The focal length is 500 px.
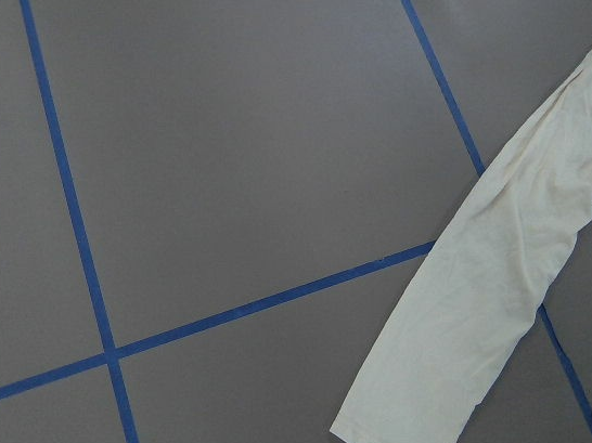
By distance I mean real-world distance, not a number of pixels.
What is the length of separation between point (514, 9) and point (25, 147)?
550 millimetres

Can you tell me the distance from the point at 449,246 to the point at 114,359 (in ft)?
1.090

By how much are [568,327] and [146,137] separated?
1.499ft

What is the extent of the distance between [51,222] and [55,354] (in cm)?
12.2

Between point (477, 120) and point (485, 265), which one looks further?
point (477, 120)

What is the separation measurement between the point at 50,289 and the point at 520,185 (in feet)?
1.546

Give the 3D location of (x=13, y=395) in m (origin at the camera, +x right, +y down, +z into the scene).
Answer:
(-0.247, 0.153, 0.443)

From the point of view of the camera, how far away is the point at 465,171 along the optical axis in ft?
1.712

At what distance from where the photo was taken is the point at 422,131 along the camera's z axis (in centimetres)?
52.9

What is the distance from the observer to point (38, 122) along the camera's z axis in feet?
1.644

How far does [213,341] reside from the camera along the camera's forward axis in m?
0.465

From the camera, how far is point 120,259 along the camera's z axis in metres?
0.476

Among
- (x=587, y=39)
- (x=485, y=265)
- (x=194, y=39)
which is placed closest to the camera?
(x=485, y=265)

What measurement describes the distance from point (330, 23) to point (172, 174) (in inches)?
9.46

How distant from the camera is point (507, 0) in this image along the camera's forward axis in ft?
1.884

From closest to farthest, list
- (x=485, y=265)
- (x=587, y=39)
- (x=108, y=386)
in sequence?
1. (x=108, y=386)
2. (x=485, y=265)
3. (x=587, y=39)

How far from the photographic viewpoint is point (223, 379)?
18.05 inches

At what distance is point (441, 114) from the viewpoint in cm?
53.5

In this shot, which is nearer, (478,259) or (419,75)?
(478,259)

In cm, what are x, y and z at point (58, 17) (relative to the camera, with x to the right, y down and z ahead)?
(-25.2, -21.6, 52.9)

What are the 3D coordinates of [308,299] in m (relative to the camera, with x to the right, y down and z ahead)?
(0.012, 0.074, 0.480)

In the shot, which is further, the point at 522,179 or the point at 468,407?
the point at 522,179

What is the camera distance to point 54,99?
508 mm
